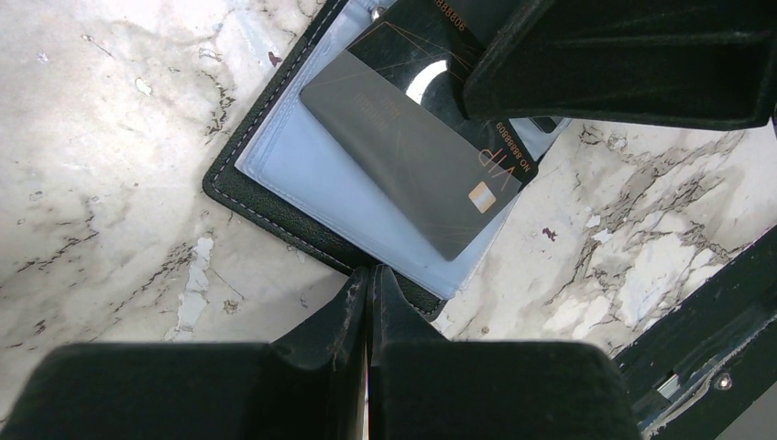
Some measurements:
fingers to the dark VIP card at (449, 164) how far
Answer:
2 inches.
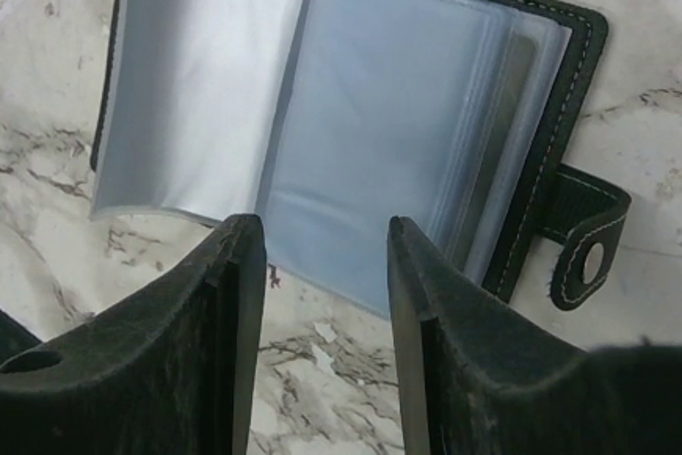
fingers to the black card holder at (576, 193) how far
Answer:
3 inches.
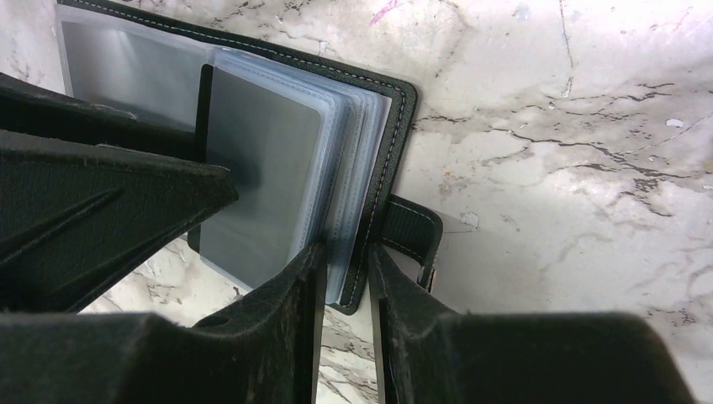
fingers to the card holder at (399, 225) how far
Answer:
1 inch.
